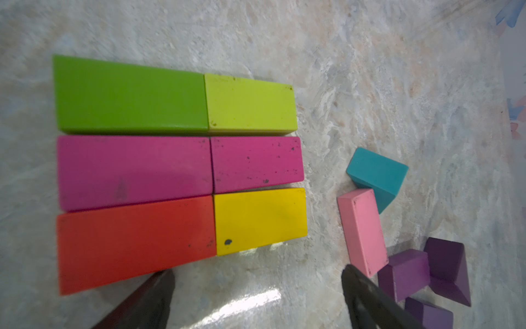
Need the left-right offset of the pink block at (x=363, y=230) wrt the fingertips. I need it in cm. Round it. Just about 8 cm right.
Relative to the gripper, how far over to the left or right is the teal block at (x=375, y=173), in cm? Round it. 10 cm right to line up with the teal block at (x=375, y=173).
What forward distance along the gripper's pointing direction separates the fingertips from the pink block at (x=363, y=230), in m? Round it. 0.04 m forward.
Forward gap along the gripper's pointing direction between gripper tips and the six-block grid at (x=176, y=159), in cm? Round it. Approximately 2 cm.
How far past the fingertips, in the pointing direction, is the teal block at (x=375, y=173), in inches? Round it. About 3 in.
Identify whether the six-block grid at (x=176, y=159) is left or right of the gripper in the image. Left, that's it.
